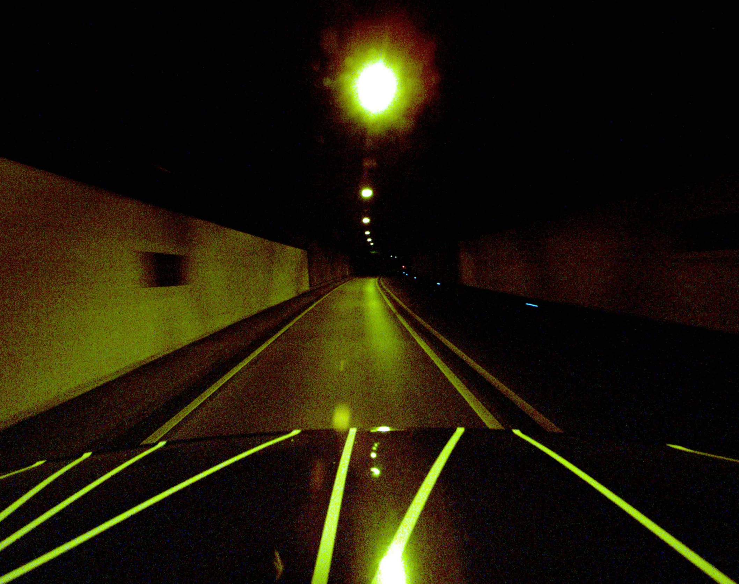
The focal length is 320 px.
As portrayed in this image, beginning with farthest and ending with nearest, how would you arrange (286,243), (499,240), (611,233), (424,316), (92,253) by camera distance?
(286,243)
(499,240)
(424,316)
(611,233)
(92,253)

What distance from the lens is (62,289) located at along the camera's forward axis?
138 inches

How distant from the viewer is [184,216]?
6.16 m

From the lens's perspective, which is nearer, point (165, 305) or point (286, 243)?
point (165, 305)

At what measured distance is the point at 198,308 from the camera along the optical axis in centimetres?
660

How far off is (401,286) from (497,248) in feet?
38.1

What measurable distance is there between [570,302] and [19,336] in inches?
449

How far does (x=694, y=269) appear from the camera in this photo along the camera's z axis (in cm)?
611

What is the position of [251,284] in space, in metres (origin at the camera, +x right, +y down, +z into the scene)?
(-3.78, -0.26, 9.93)

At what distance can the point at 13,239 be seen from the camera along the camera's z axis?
2990mm

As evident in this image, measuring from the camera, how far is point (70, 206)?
3606 millimetres

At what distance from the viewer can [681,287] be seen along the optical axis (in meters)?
6.40

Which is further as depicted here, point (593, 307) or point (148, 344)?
point (593, 307)

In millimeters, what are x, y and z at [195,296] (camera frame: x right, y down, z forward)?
(-3657, 82, 6450)

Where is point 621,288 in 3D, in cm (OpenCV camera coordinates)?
(584, -11, 777)

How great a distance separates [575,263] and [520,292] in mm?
3397

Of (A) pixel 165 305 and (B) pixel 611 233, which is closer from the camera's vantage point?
(A) pixel 165 305

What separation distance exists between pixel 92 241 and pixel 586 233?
10536 mm

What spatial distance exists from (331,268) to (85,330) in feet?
90.6

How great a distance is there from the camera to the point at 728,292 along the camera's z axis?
5.62 m

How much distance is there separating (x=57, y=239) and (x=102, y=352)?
154cm

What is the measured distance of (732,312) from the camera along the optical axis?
18.4 ft

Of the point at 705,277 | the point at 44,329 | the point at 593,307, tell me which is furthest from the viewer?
the point at 593,307
